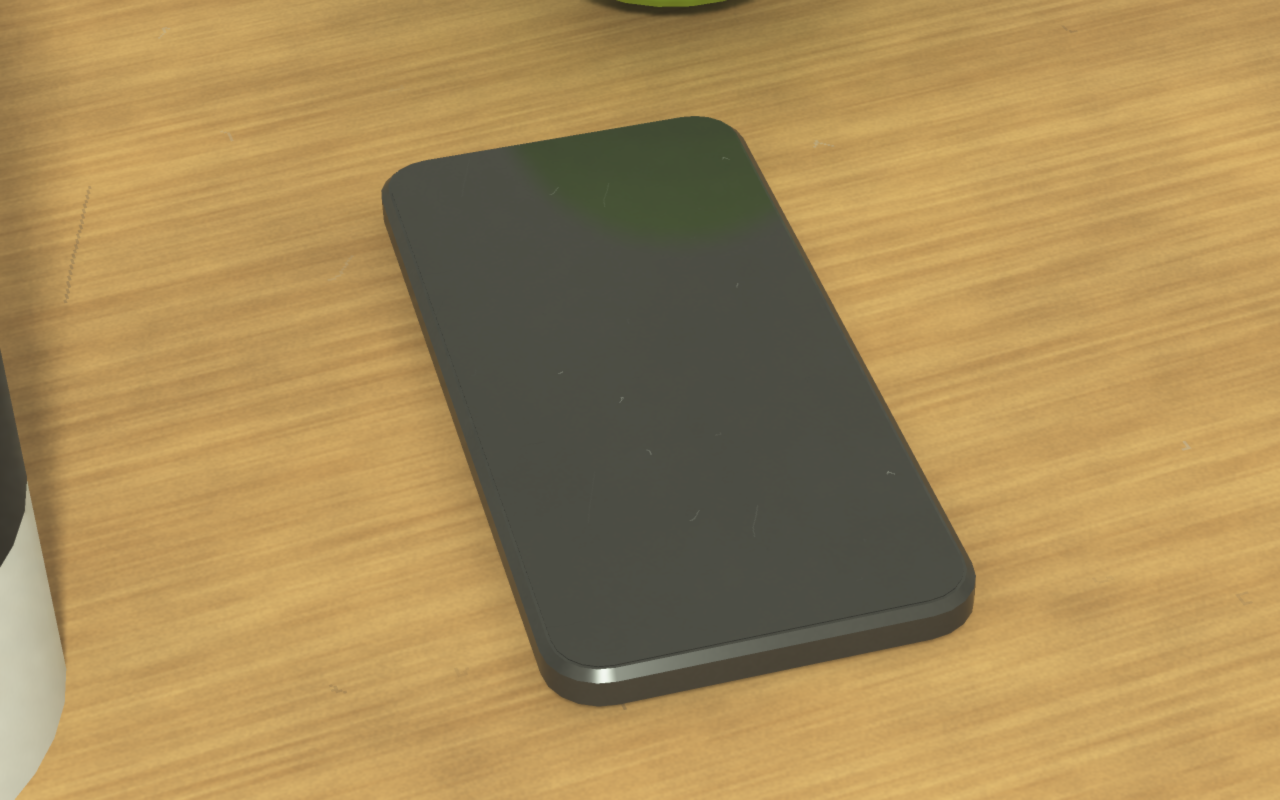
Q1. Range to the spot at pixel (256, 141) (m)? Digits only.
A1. 0.573

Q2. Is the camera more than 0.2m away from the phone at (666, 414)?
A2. Yes.

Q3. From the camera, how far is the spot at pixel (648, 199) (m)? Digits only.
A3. 0.540

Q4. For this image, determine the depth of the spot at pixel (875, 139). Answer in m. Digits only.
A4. 0.568

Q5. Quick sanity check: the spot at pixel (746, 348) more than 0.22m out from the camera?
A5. Yes.

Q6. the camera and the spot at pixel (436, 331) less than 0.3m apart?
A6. No.

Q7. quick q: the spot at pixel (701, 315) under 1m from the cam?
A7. Yes.

